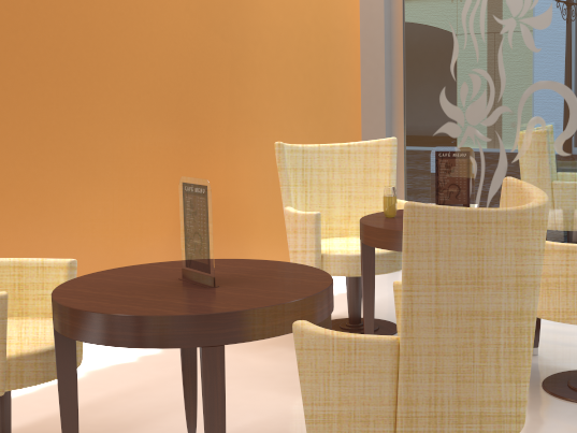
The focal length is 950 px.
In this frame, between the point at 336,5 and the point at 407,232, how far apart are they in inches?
171

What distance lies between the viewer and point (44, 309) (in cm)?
364

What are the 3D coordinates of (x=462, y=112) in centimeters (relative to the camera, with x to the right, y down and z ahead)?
(116, -69, 626)

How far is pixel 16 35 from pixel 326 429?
8.95 ft

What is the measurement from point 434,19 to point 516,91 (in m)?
0.77

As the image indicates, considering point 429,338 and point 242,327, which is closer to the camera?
point 429,338

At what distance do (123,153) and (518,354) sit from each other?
2.99m

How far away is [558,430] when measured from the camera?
11.5 ft

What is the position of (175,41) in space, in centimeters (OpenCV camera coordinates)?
(-60, -94, 521)

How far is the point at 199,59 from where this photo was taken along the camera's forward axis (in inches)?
211

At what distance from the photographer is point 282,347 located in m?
4.83

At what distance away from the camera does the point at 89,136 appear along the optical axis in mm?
4801

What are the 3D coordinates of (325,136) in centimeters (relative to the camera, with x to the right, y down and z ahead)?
(24, -53, 634)

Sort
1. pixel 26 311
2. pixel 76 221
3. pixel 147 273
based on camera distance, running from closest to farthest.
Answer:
pixel 147 273 → pixel 26 311 → pixel 76 221

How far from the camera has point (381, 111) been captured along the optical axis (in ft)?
21.5

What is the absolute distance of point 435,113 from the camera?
6.39m

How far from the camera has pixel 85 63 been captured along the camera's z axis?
4.75 meters

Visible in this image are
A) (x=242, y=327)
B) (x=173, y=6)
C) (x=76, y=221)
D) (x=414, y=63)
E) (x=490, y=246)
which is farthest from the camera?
(x=414, y=63)

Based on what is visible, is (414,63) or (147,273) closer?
(147,273)

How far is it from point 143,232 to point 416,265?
3050 mm

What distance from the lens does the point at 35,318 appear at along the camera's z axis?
11.8ft

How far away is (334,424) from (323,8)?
4.24m

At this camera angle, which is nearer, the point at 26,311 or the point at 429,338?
the point at 429,338
